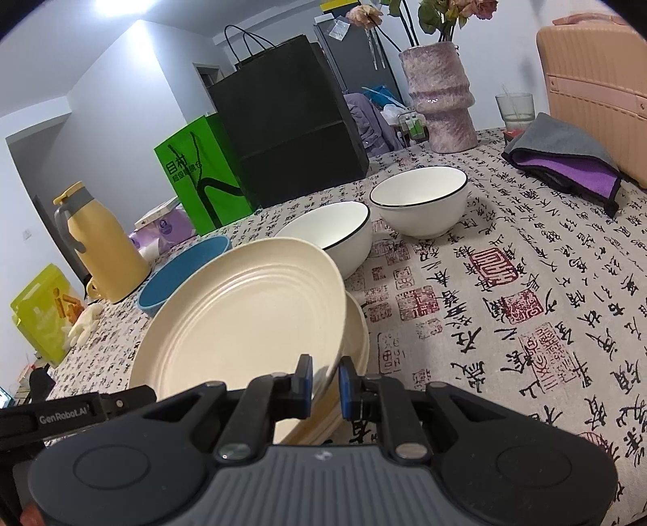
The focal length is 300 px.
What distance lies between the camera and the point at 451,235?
0.328 metres

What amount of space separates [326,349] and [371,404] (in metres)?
0.072

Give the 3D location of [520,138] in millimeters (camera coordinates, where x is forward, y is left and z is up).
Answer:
(359, -314, 246)

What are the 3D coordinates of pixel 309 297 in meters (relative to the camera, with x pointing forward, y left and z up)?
(0.205, 0.011, -0.004)

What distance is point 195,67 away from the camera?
2.720 m

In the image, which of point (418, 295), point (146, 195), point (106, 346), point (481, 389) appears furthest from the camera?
point (146, 195)

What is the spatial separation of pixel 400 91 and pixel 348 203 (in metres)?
2.960

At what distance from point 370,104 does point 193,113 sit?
7.972 feet

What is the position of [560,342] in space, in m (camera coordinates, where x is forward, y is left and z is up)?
(0.166, -0.171, -0.037)

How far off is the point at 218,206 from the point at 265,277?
1.840 ft

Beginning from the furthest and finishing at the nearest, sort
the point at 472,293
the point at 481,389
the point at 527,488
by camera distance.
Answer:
the point at 472,293 → the point at 481,389 → the point at 527,488

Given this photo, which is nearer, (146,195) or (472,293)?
(472,293)

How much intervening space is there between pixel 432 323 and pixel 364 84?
3.220m

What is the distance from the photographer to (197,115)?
105.28 inches

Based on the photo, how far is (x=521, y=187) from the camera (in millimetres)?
354

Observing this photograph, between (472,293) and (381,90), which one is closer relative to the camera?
(472,293)

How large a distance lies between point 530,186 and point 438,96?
29.3cm

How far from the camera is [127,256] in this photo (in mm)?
640

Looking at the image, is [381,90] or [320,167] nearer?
[320,167]

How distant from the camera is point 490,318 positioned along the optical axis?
21.8cm

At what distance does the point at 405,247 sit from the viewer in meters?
0.344

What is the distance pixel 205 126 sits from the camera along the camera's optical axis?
0.590 meters

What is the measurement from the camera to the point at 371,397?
92 millimetres
